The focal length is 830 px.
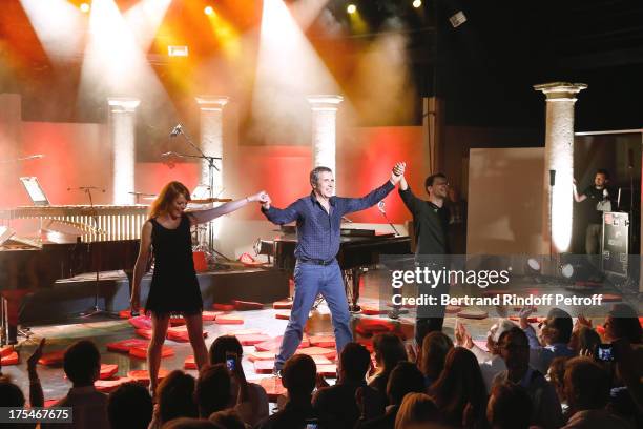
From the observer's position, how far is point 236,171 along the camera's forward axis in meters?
15.8

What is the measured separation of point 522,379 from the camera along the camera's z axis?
4.38 metres

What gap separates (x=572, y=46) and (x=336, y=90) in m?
4.44

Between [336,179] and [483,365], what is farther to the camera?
[336,179]

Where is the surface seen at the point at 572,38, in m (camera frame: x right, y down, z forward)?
(4.28, -3.01, 14.16)

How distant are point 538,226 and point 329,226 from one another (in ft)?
25.9

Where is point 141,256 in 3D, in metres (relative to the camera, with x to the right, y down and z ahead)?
(-1.31, 0.30, 6.04)

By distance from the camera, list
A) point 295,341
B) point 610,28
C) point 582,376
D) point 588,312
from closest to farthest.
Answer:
point 582,376, point 295,341, point 588,312, point 610,28

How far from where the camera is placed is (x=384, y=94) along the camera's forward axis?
15930 mm

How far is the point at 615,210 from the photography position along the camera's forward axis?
42.3 ft

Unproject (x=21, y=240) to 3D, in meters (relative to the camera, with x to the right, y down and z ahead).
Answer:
(-3.01, 0.26, 8.33)

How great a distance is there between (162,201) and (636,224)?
30.5 feet

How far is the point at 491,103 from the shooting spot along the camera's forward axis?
16047mm

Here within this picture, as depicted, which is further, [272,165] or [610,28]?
[272,165]

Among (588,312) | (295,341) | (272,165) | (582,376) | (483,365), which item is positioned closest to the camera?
(582,376)

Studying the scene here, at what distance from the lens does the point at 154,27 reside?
15.6 meters

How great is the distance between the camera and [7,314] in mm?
8148

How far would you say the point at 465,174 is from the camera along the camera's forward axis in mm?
15641

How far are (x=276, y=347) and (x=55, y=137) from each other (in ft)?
28.8

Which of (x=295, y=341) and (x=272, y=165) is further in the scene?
(x=272, y=165)

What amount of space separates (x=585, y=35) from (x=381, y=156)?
4125 mm

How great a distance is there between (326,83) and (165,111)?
3.16 metres

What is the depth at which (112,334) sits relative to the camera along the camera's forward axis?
9.08m
